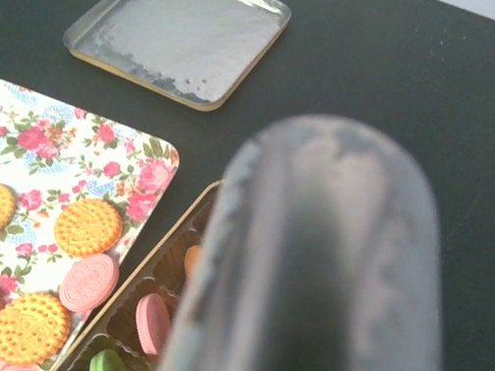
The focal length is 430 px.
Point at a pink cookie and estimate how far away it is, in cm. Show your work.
Position in the image: (89, 283)
Opposite edges: (65, 306), (112, 259)
Apparent span = sqrt((112 - 65)^2 + (306 - 259)^2) = 66 px
Real span: about 4.4 cm
Distance = focal length * real span / apparent span = 430 * 4.4 / 66 = 28.7 cm
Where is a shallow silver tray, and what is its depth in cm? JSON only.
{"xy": [181, 30], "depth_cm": 45.8}
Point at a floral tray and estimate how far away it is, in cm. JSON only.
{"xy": [4, 136], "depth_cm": 37.1}
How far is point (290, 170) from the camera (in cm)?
36.8
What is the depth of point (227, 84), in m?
0.43
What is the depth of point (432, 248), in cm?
36.2
